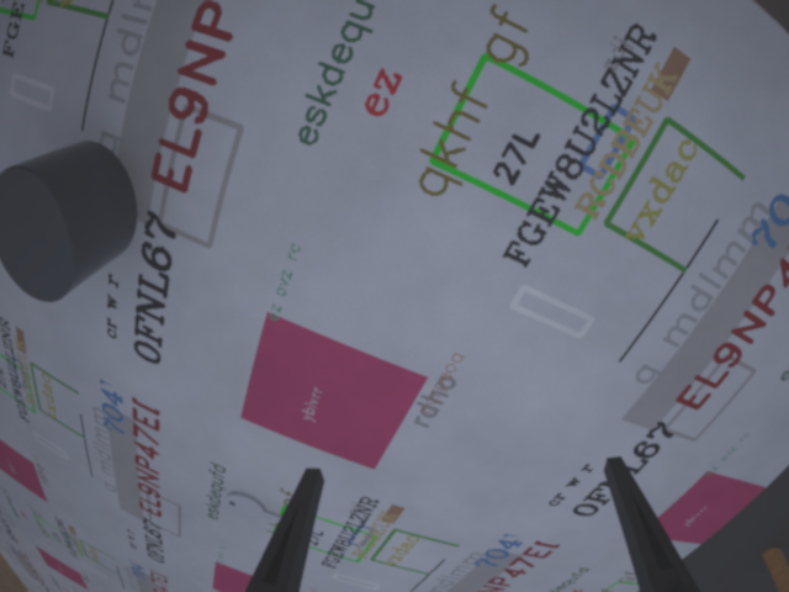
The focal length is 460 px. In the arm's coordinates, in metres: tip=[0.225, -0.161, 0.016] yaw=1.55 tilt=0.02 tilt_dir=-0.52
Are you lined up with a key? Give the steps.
Key: pixel (249, 507)
Going straight down, the gripper lands at: (459, 297)
Offset right in the image ~ -0.118 m
Offset up in the image ~ -0.124 m
Image right, in the arm's axes = (cos(yaw), sin(yaw)) = (cos(1.55), sin(1.55)) = (0.021, 1.000)
Image up, in the arm's axes = (-sin(yaw), cos(yaw)) = (-1.000, 0.021)
Move = offset right * image right + offset up * image up = -0.118 * (0.021, 1.000) + (-0.124) * (-1.000, 0.021) = (0.122, -0.121) m
New position = tip + move = (0.225, -0.161) + (0.122, -0.121) = (0.347, -0.282) m
Length of the move = sqrt(0.122**2 + (-0.121)**2) = 0.172 m
Lined up (within 0.02 m)? 0.172 >= 0.02, so no
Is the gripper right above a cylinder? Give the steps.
Cylinder: pixel (62, 217)
Going straight down, the gripper lands at: (459, 297)
Offset right in the image ~ -0.119 m
Offset up in the image ~ 0.052 m
Image right, in the arm's axes = (cos(yaw), sin(yaw)) = (cos(1.55), sin(1.55)) = (0.021, 1.000)
Image up, in the arm's axes = (-sin(yaw), cos(yaw)) = (-1.000, 0.021)
Move = offset right * image right + offset up * image up = -0.119 * (0.021, 1.000) + 0.052 * (-1.000, 0.021) = (-0.054, -0.118) m
New position = tip + move = (0.225, -0.161) + (-0.054, -0.118) = (0.171, -0.279) m
Length of the move = sqrt((-0.054)**2 + (-0.118)**2) = 0.130 m
Lined up (within 0.02 m)? 0.130 >= 0.02, so no
